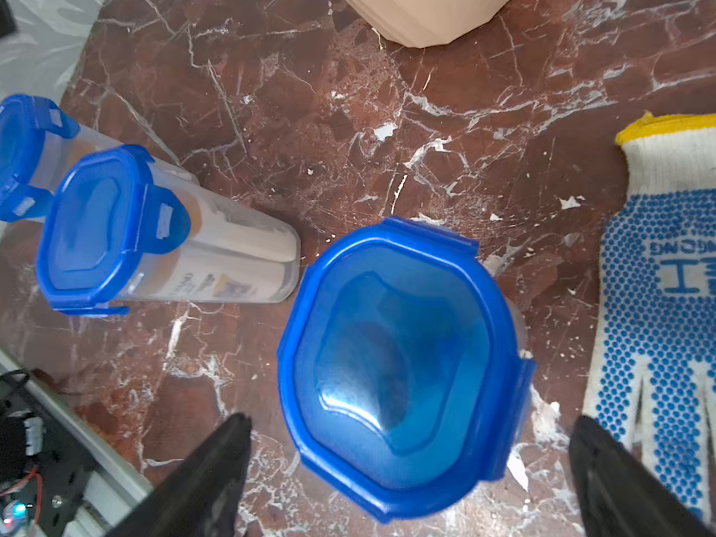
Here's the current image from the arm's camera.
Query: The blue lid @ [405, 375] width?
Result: 8.5 centimetres
